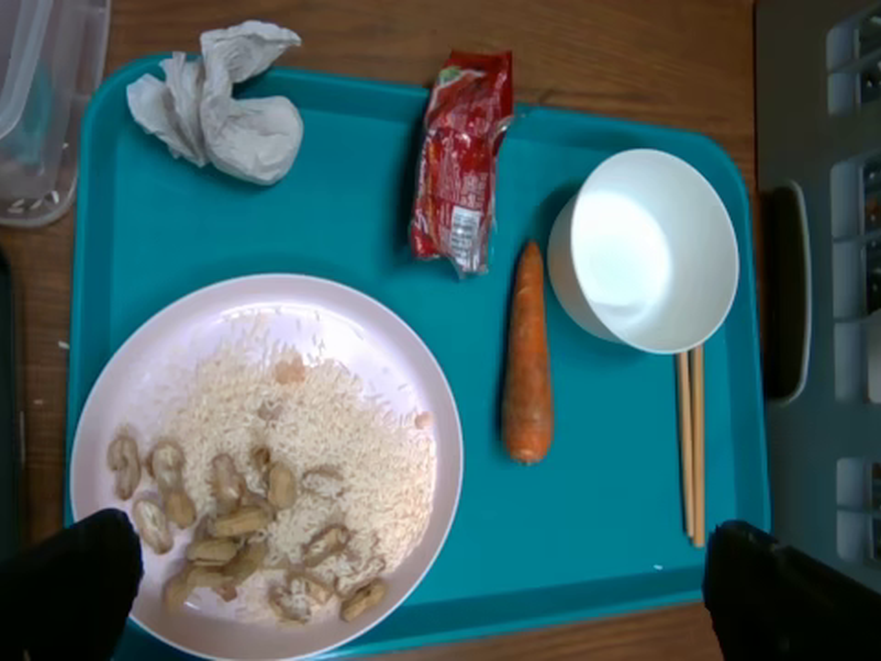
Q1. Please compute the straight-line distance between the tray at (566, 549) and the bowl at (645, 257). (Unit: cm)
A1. About 18.9 centimeters.

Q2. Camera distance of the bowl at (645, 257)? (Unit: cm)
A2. About 38.1 centimeters.

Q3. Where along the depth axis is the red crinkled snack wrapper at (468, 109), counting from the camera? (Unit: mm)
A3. About 341 millimeters.

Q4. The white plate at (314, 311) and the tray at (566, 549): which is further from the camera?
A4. The tray.

